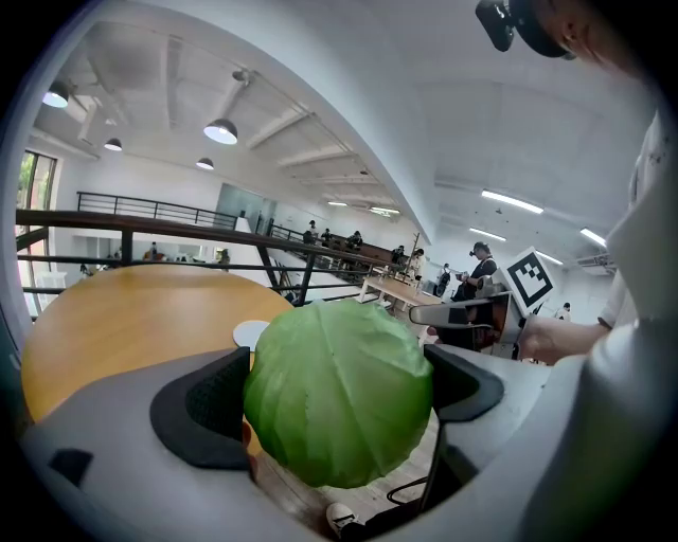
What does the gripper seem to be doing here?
It seems to be holding a cabbage between its jaws, perhaps to pick it up or move it.
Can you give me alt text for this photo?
A wide-angle view from a gripper in a bright, white-walled room with railings, tables and several people.
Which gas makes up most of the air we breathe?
Nitrogen
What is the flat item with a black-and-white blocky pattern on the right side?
It looks like a square visual marker, the kind cameras use for tracking.
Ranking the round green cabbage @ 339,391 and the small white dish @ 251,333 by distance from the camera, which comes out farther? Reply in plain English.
As for the round green cabbage @ 339,391 and the small white dish @ 251,333, the farther away is the small white dish.
